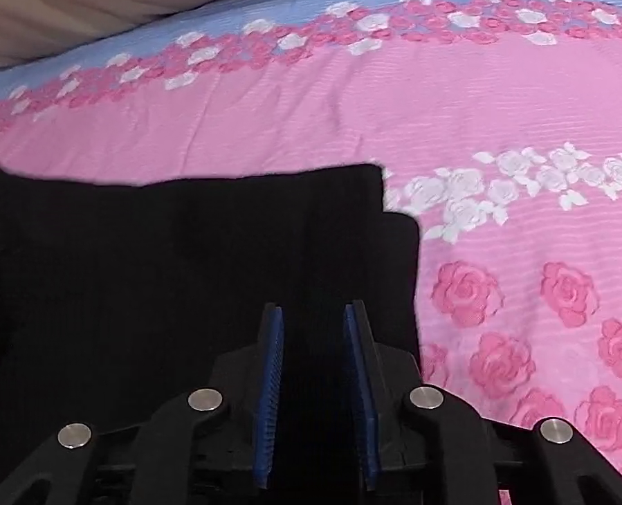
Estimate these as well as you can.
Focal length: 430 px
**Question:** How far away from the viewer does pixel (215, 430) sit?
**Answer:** Depth: 75 millimetres.

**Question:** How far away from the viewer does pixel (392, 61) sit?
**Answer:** Depth: 366 millimetres.

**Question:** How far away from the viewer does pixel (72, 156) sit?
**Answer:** Depth: 358 millimetres.

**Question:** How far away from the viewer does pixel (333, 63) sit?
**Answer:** Depth: 379 millimetres.

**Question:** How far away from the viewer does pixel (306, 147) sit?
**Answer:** Depth: 304 millimetres.

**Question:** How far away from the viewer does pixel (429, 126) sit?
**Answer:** Depth: 299 millimetres.

